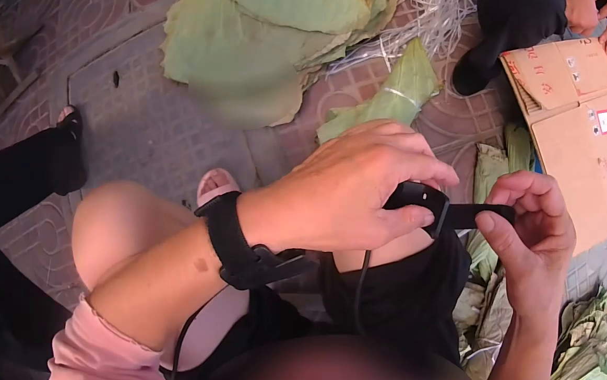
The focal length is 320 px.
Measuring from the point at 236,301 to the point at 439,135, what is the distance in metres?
0.58

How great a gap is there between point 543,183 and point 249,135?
623 mm

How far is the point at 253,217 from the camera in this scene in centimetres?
18.9

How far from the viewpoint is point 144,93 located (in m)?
0.77

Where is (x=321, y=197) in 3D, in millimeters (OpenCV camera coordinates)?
(10, 4, 189)

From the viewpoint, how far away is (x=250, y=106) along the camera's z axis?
0.69 metres

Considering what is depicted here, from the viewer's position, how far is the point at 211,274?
0.614 feet

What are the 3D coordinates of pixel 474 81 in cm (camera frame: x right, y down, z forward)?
(40.3, -26.3, 65.8)

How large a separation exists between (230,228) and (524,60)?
567 millimetres

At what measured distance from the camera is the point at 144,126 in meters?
0.77

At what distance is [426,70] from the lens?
2.047 ft

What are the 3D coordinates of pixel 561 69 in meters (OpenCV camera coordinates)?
(0.479, -0.233, 0.431)

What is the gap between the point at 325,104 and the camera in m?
0.72

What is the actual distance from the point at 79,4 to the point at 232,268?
4.180 feet

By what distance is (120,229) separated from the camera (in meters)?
0.23

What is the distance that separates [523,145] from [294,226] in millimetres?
681

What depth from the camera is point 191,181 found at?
0.73 m
